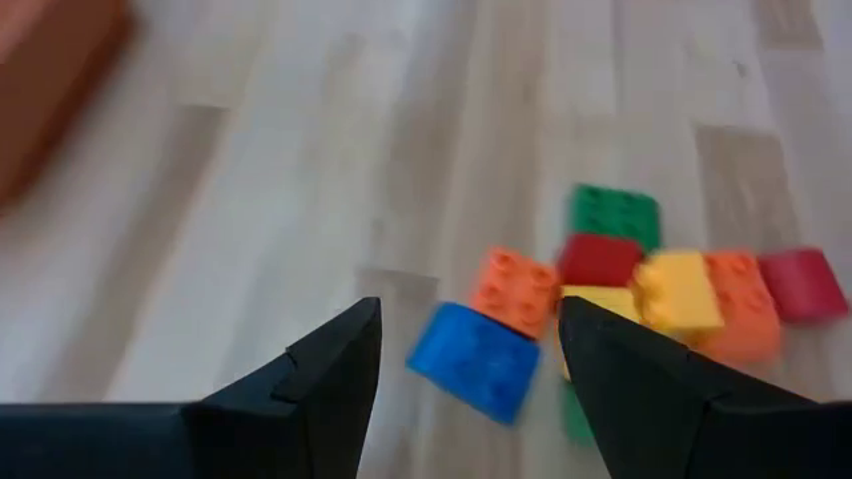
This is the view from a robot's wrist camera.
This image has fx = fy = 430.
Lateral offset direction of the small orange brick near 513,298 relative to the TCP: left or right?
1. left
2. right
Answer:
2
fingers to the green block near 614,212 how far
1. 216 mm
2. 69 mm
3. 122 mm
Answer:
3
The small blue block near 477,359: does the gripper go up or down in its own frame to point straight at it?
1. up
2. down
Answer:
2
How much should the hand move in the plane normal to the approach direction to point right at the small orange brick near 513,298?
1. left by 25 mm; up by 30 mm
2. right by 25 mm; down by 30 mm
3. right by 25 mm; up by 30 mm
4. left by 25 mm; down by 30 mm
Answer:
2
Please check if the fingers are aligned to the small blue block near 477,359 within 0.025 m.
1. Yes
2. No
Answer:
2
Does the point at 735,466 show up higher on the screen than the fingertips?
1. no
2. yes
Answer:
1
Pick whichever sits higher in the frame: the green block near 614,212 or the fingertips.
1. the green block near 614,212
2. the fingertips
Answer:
1
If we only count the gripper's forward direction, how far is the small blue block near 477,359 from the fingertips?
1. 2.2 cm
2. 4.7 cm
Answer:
2
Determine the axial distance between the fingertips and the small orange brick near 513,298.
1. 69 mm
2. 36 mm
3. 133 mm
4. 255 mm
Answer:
1
